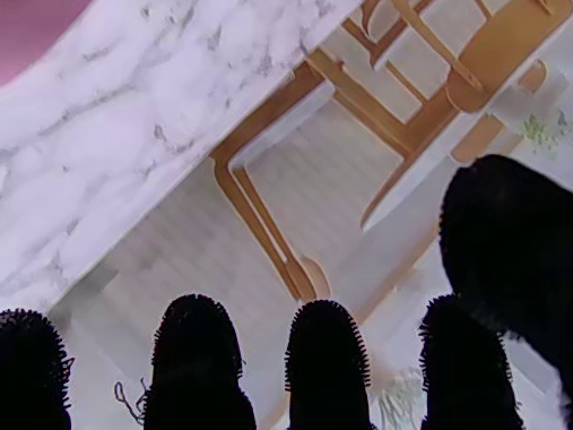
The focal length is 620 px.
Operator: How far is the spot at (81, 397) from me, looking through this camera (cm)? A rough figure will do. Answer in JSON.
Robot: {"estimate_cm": 49}
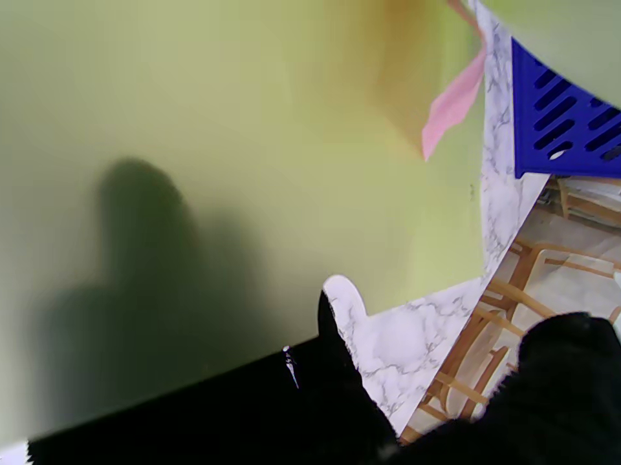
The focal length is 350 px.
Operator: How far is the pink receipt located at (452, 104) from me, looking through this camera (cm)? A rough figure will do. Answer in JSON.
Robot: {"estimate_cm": 31}
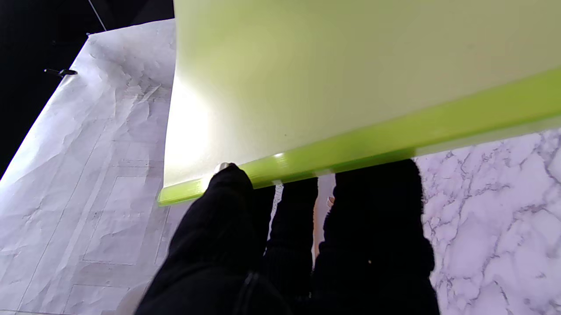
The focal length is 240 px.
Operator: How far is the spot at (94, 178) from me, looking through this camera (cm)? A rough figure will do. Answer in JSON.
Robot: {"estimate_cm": 64}
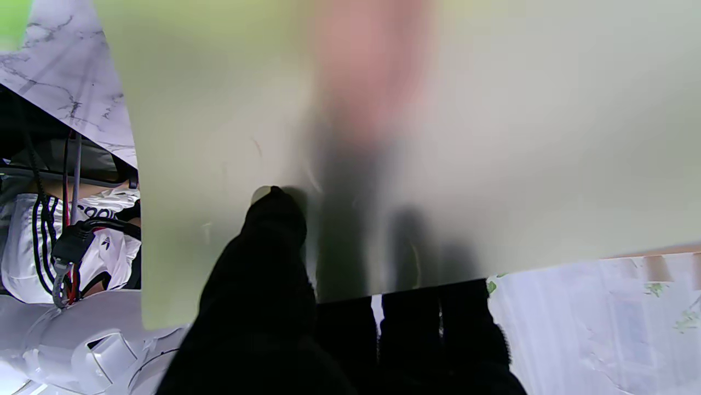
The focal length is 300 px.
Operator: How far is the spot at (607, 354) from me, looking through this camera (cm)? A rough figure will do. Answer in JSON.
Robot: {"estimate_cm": 49}
